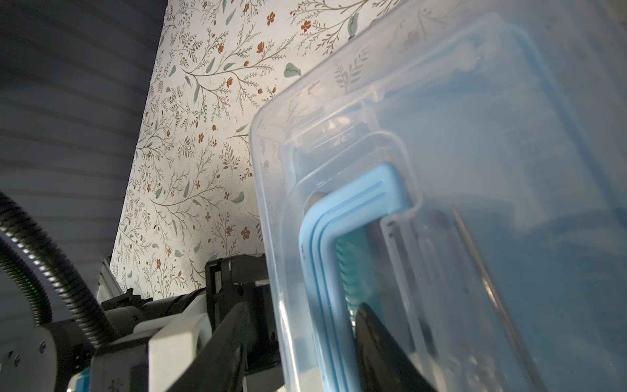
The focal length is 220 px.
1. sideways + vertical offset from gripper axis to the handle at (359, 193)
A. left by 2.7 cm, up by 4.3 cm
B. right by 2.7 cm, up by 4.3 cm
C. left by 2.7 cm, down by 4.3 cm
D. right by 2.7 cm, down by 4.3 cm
B
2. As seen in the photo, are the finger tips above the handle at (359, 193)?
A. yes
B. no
B
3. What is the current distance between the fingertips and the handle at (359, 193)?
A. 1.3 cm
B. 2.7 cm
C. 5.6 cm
C
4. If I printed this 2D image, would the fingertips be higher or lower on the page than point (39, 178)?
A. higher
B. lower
B
